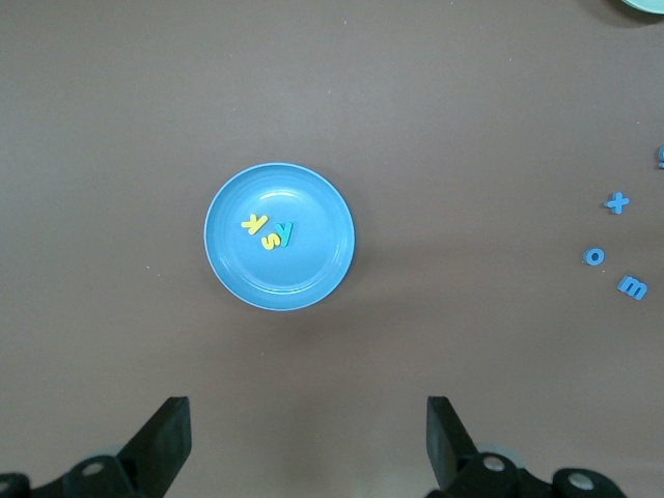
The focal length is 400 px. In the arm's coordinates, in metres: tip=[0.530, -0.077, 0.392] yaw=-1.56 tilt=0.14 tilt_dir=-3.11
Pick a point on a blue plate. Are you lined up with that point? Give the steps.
Blue plate: pixel (300, 275)
Going straight down, the gripper lands at: (326, 233)
Offset right in the image ≈ -0.037 m
Offset up in the image ≈ -0.058 m
Image right, in the arm's axes = (cos(yaw), sin(yaw)) = (cos(-1.56), sin(-1.56)) = (0.011, -1.000)
Image up, in the arm's axes = (-sin(yaw), cos(yaw)) = (1.000, 0.011)
Move = offset right * image right + offset up * image up = -0.037 * (0.011, -1.000) + (-0.058) * (1.000, 0.011) = (-0.058, 0.036) m
Target = tip + move = (0.530, -0.077) + (-0.058, 0.036) = (0.472, -0.041) m
Length of the move = sqrt((-0.058)^2 + 0.036^2) = 0.068 m
Lined up (within 0.02 m)? 0.068 >= 0.02, so no
